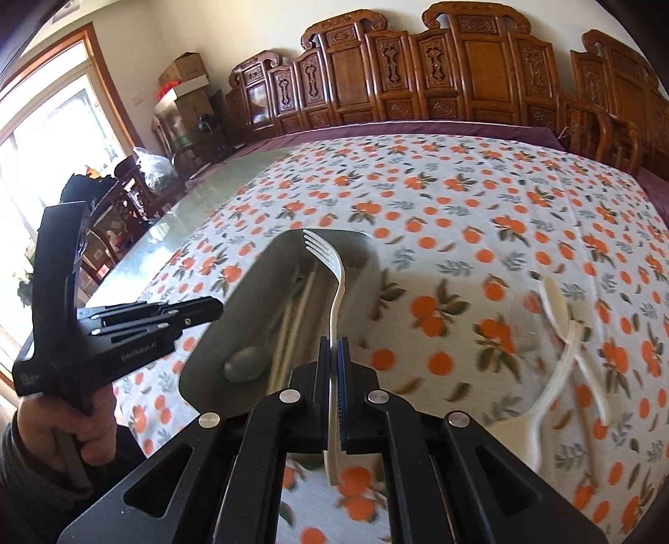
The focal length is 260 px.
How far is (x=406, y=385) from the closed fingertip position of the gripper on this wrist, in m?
0.094

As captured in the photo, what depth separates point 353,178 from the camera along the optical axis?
45.4cm

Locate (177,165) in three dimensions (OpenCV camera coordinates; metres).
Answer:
(-1.063, -0.802, 1.394)

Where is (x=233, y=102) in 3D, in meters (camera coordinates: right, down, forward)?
(-0.761, -1.368, 1.504)

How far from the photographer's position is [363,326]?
0.757 ft

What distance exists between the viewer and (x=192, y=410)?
0.723 feet

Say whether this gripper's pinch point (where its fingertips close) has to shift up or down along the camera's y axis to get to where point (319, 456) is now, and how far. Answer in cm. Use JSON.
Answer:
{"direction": "down", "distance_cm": 9.8}

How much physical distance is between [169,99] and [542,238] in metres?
2.212

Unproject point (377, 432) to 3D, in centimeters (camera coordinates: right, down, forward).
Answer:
(1.4, 4.5, 6.8)

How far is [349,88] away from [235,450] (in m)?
1.497

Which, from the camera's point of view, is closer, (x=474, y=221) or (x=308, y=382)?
(x=308, y=382)

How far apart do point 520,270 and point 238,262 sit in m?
0.377

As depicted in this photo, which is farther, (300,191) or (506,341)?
(300,191)

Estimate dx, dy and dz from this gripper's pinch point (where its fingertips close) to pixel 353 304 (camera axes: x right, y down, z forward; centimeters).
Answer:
(1.5, -1.9, 7.1)

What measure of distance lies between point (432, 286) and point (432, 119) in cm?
114.2

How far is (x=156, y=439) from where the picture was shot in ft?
0.659

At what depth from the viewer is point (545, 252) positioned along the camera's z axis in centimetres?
22.3

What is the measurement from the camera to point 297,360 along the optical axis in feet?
0.765

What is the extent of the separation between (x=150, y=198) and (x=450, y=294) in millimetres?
1479

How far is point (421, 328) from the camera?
219 millimetres

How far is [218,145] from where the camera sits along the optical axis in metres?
1.564

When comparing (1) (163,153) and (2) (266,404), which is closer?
(2) (266,404)

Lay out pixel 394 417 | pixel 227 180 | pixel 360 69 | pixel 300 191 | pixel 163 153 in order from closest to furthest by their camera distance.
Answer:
pixel 394 417 → pixel 300 191 → pixel 227 180 → pixel 360 69 → pixel 163 153

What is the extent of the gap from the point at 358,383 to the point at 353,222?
11.50 inches

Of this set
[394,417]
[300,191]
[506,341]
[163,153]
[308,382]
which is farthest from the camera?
[163,153]

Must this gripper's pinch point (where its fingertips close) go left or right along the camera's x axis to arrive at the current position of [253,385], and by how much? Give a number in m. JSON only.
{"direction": "left", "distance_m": 0.078}

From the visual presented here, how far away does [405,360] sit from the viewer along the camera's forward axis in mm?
203
